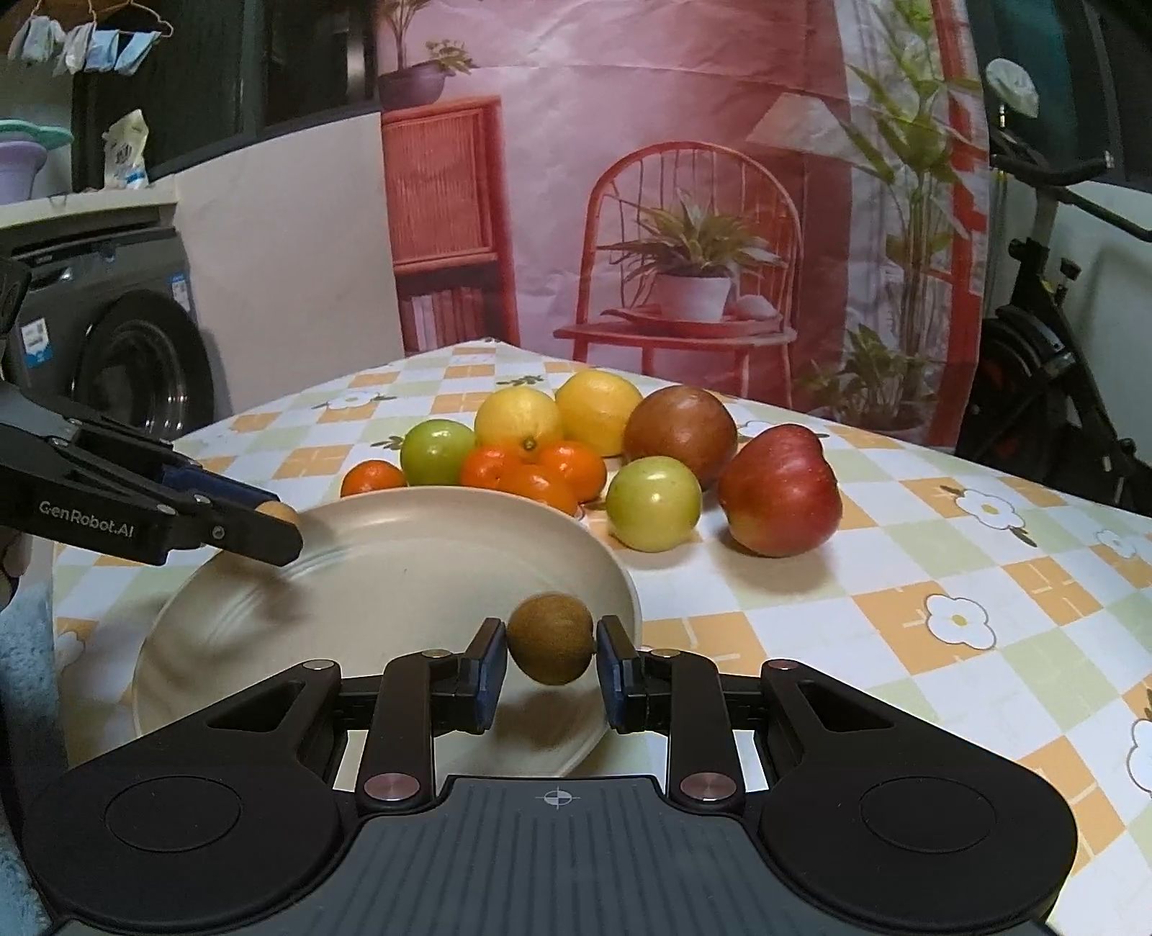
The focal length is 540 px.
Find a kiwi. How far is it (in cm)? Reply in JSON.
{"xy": [549, 628], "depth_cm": 13.5}
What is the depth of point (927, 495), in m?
0.298
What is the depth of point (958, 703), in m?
0.154
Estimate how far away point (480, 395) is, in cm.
50.2
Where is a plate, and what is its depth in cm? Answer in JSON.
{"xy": [394, 573], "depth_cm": 24.6}
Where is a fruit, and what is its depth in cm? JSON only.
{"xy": [777, 492], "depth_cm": 22.1}
